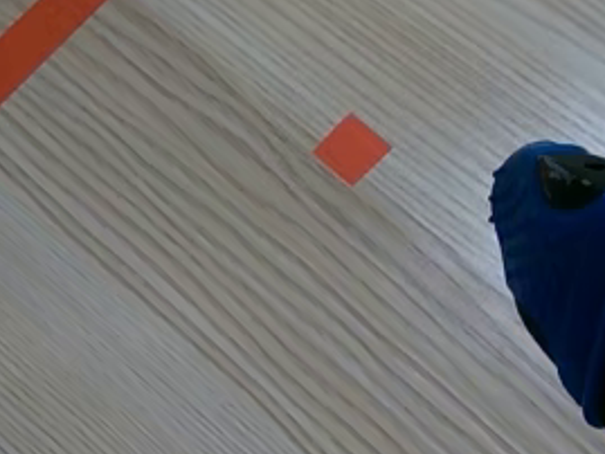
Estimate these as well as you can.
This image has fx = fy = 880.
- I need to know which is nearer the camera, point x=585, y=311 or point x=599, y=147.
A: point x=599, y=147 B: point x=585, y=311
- B
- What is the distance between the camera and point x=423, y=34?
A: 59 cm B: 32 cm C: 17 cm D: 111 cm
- B
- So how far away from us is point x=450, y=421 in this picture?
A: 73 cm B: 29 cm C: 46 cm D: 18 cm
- B
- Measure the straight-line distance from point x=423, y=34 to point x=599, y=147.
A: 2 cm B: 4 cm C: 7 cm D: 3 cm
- C
